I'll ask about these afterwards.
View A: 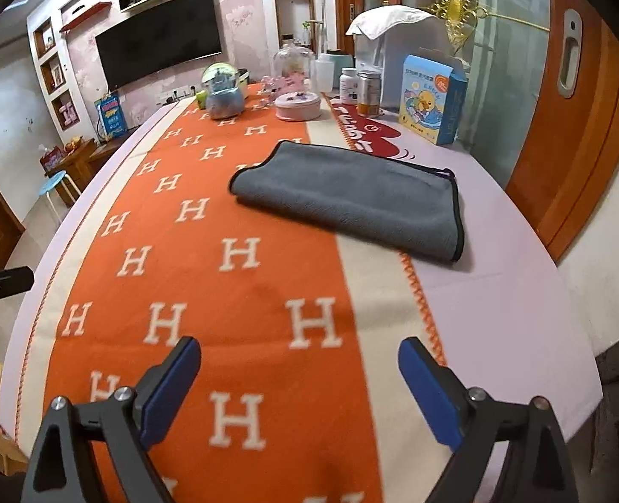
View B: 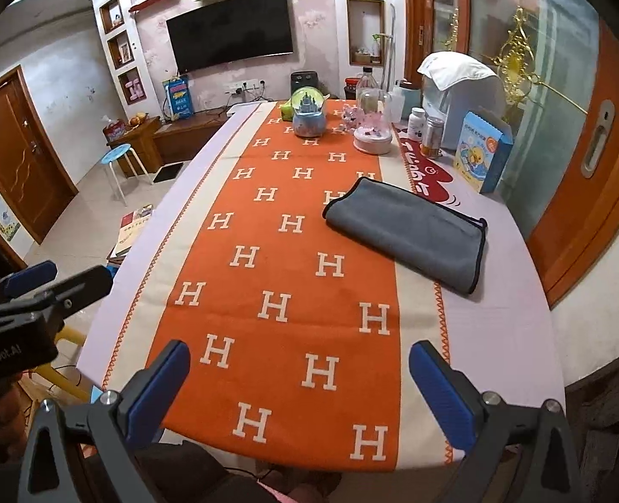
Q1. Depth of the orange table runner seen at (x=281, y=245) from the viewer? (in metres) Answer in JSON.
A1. {"estimate_m": 0.463}

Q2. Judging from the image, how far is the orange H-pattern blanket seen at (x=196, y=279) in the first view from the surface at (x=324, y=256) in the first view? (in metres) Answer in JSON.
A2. {"estimate_m": 0.141}

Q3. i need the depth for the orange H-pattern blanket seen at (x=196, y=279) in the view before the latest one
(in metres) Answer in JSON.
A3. {"estimate_m": 0.262}

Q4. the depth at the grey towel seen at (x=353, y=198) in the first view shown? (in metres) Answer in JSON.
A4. {"estimate_m": 0.320}

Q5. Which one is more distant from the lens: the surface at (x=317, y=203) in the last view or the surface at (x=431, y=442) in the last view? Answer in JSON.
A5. {"estimate": "surface at (x=317, y=203) in the last view"}

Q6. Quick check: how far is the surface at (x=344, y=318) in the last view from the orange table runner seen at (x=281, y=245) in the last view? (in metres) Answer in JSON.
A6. {"estimate_m": 0.176}

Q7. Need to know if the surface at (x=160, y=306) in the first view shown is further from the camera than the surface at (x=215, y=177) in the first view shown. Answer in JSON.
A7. {"estimate": false}

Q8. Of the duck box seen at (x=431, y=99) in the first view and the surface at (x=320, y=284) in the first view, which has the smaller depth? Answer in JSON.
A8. {"estimate": "surface at (x=320, y=284) in the first view"}

